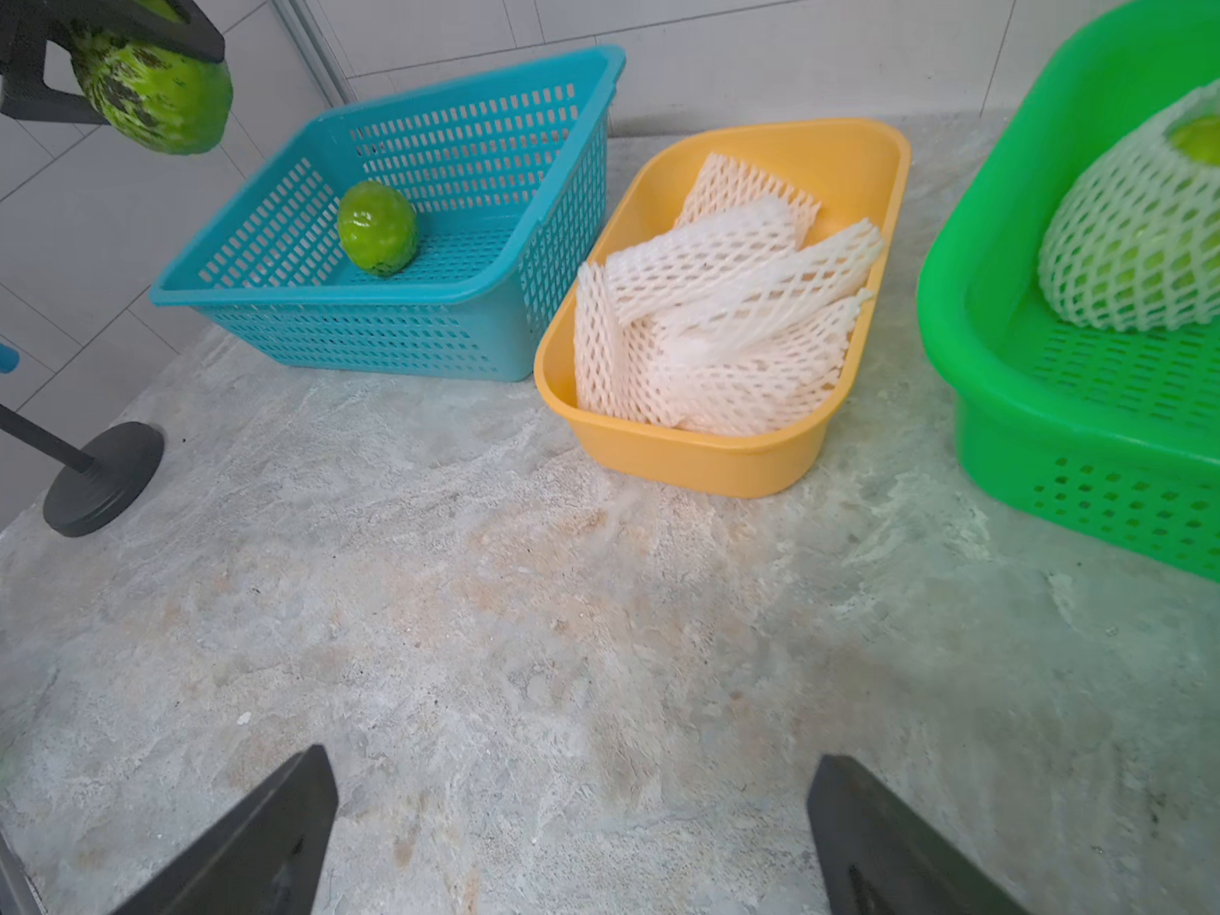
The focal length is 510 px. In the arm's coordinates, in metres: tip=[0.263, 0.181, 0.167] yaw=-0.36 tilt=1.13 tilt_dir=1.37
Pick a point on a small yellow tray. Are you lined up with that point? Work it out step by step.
Small yellow tray: pixel (844, 157)
Spot straight below the gripper: (684, 846)
Gap right in the image ≈ 0.151 m
Gap up in the image ≈ 0.342 m
Image right, in the arm's axes = (cos(yaw), sin(yaw)) = (cos(-0.36), sin(-0.36)) = (0.936, -0.352)
Image up, in the arm's axes = (-sin(yaw), cos(yaw)) = (0.352, 0.936)
Move = gap right * image right + gap up * image up = 0.151 * (0.936, -0.352) + 0.342 * (0.352, 0.936) = (0.262, 0.267) m
Goal = tip + move = (0.263, 0.181) + (0.262, 0.267) = (0.525, 0.448) m
Length of the move = sqrt(0.262^2 + 0.267^2) = 0.374 m
Lined up (within 0.02 m)? 0.374 >= 0.02, so no
